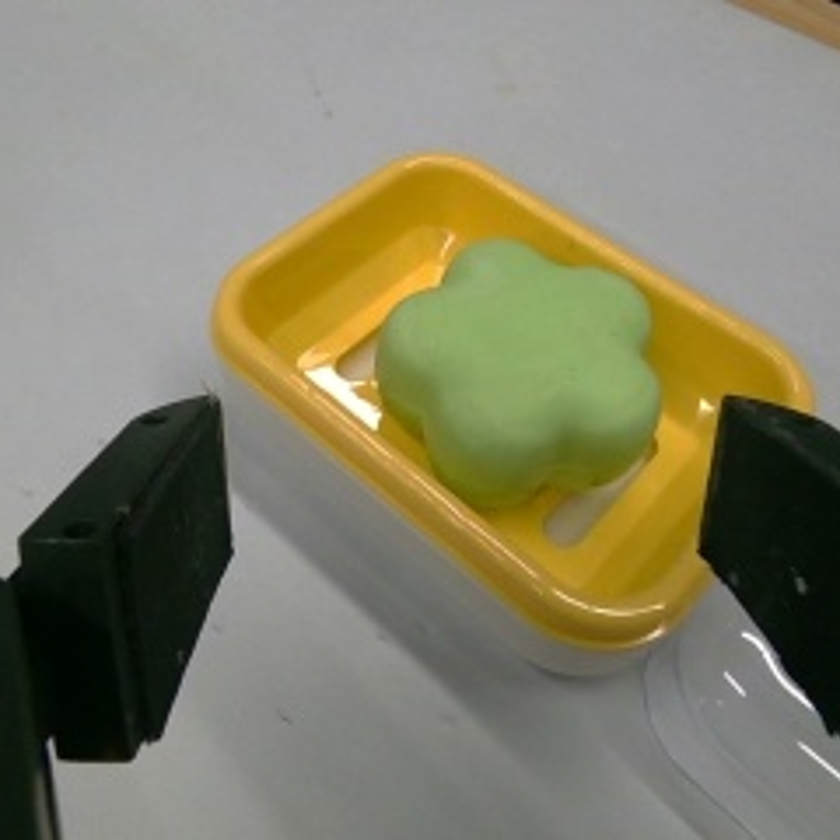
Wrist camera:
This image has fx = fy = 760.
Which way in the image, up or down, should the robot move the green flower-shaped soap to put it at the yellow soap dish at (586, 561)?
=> Down.
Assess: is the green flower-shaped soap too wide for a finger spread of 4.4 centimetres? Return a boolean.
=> True
